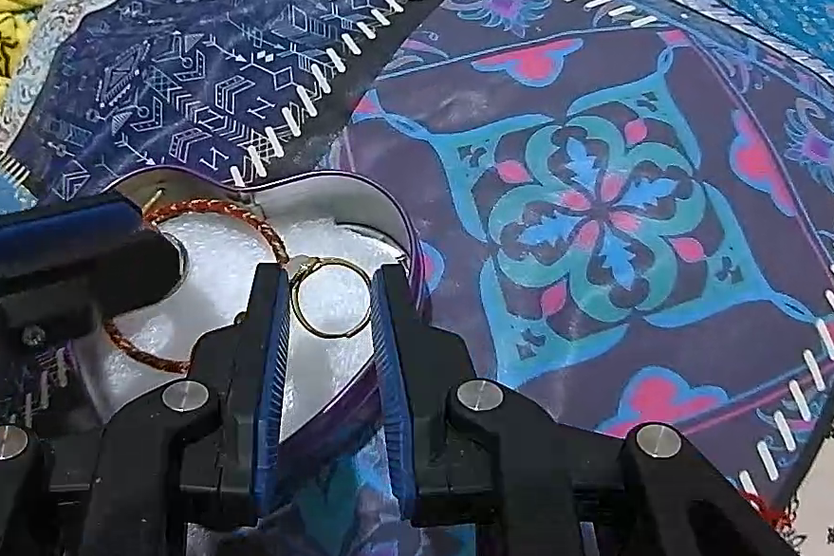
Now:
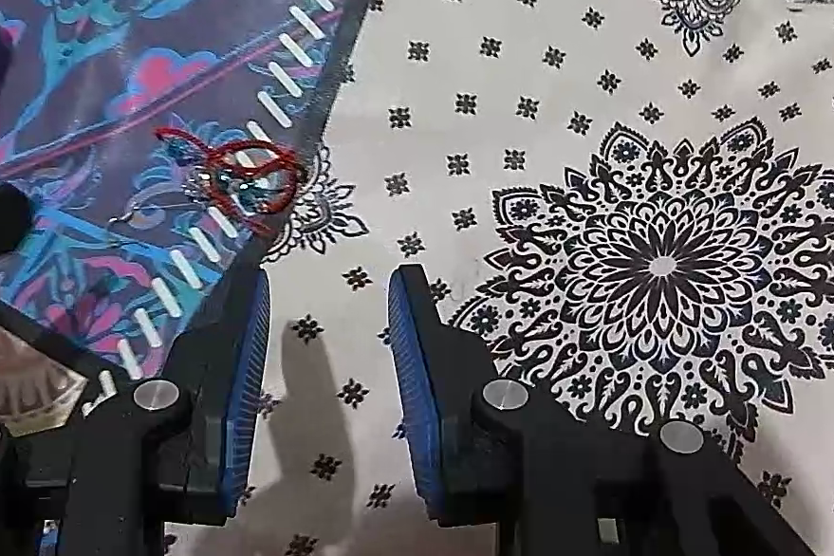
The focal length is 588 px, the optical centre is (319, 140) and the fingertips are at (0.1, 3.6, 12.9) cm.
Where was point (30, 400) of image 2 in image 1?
out of view
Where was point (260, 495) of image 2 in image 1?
out of view
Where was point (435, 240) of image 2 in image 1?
out of view
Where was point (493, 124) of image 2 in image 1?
out of view
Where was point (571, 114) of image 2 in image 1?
out of view
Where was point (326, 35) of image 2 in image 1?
[826, 387]
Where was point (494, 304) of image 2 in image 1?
out of view
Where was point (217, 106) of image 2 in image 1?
[716, 453]
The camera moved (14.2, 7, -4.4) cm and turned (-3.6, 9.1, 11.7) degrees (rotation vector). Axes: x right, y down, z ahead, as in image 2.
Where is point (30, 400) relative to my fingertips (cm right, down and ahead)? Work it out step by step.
In image 1: out of view, so can't triangulate
Estimated depth: about 13.9 cm
Right of the camera: about -8.1 cm
Down from the camera: about 7.3 cm
From the fingertips = (right, down, depth) - fingertips = (-8.1, 7.3, 13.9) - (0.1, 3.6, 12.9) = (-8.2, 3.7, 1.0) cm
Between the fingers? no
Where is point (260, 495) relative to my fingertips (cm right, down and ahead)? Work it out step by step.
In image 1: out of view, so can't triangulate
Estimated depth: about 12.5 cm
Right of the camera: about -1.5 cm
Down from the camera: about 8.7 cm
From the fingertips = (right, down, depth) - fingertips = (-1.5, 8.7, 12.5) - (0.1, 3.6, 12.9) = (-1.6, 5.1, -0.4) cm
Between the fingers? no
